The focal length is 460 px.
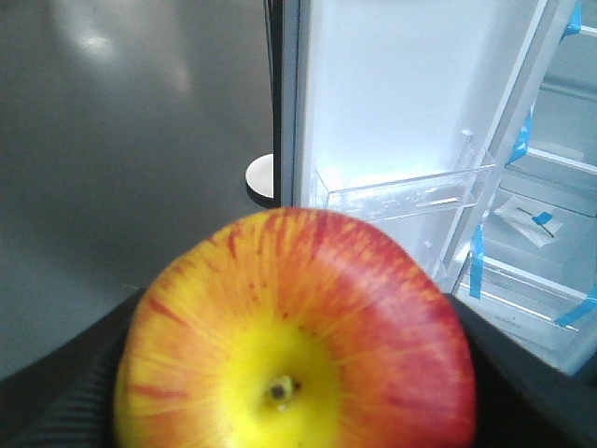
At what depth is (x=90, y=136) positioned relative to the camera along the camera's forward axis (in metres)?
2.025

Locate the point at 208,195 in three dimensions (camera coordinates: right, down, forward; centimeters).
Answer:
(-33.6, -5.4, 176.7)

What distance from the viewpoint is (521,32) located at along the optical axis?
611 mm

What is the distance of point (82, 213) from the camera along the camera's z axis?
1.684 m

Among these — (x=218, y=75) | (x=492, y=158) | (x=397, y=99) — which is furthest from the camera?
(x=218, y=75)

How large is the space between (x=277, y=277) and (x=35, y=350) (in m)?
1.446

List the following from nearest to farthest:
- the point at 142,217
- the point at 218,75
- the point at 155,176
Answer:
the point at 142,217 < the point at 155,176 < the point at 218,75

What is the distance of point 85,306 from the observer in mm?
1397

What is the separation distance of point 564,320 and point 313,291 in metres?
1.176

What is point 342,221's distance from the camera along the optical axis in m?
0.096

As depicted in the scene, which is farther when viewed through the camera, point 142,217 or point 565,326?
point 142,217

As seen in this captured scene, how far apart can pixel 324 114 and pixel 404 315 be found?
0.559m

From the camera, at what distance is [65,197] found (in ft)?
5.719

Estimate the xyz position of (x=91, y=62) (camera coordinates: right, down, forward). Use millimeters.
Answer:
(-1100, -796, 2511)

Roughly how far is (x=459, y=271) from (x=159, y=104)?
5.454ft

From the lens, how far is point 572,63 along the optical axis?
1.121 m

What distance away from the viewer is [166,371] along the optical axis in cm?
8.1

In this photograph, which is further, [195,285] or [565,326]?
[565,326]

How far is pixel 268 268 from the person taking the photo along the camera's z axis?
3.49 inches

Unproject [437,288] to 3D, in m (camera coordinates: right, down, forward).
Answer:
(0.029, 0.016, 0.095)

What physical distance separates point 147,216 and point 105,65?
4.043 feet

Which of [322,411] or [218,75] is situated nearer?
[322,411]

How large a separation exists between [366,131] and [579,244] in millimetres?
802
